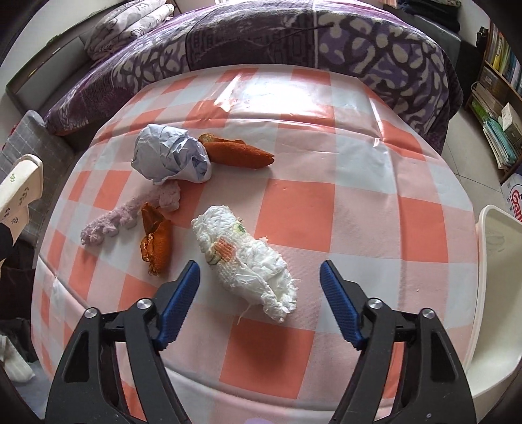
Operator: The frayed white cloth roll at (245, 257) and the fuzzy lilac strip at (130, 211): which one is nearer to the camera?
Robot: the frayed white cloth roll
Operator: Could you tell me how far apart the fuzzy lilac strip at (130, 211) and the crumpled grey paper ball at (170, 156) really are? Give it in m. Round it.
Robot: approximately 0.08 m
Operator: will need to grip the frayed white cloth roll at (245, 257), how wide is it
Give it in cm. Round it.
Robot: approximately 4 cm
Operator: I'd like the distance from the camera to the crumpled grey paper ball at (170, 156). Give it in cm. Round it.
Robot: approximately 14 cm
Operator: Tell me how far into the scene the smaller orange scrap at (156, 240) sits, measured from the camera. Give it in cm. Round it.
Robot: approximately 14 cm
